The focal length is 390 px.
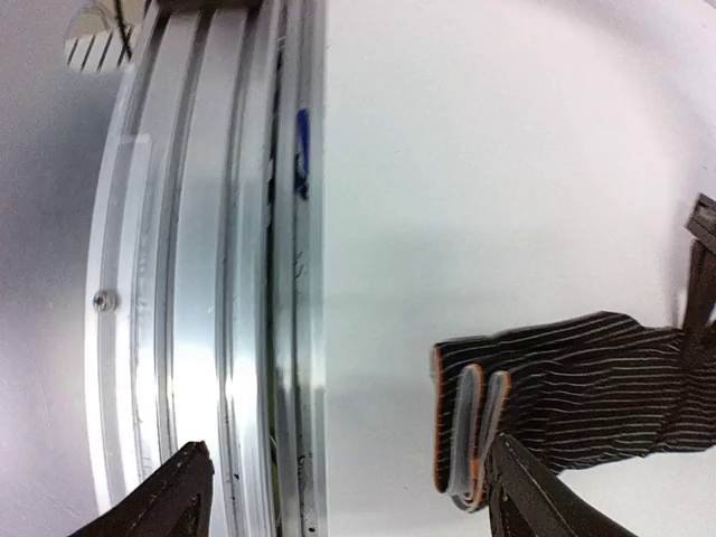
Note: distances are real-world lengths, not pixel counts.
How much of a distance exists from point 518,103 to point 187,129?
19.9 cm

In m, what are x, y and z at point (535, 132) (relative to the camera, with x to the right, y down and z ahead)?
(0.116, -0.086, 0.212)

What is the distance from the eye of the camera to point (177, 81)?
182 mm

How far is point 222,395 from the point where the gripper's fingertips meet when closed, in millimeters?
85

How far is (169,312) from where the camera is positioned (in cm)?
16.0

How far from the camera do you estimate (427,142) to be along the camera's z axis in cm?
20.3

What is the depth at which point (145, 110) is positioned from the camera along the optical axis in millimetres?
176

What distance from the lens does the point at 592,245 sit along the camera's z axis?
0.20m

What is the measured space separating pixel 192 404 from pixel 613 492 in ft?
0.83

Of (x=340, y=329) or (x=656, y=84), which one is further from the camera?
(x=656, y=84)

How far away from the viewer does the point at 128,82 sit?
17.8 centimetres

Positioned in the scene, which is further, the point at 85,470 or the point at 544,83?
the point at 544,83

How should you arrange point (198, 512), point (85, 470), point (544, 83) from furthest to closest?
point (544, 83) > point (85, 470) > point (198, 512)

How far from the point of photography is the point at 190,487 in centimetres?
7.9

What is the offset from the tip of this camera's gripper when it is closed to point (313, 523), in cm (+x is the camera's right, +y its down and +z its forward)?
(-1.7, 7.3, 6.7)

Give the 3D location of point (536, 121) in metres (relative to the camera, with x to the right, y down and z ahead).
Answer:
(0.119, -0.095, 0.214)

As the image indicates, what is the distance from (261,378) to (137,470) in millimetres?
77

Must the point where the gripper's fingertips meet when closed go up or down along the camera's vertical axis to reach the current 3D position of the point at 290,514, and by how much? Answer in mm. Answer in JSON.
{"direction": "down", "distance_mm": 67}

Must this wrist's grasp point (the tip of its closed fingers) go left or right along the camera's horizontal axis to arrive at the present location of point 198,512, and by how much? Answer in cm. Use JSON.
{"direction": "left", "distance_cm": 3.9}

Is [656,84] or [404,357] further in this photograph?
[656,84]

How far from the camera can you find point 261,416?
0.16 meters

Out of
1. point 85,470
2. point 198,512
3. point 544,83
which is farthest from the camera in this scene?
point 544,83

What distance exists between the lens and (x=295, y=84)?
198 millimetres

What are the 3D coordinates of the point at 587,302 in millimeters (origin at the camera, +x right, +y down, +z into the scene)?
(139, 19, 195)

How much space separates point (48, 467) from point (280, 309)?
0.502ft

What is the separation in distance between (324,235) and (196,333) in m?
0.08

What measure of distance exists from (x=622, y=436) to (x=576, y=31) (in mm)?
304
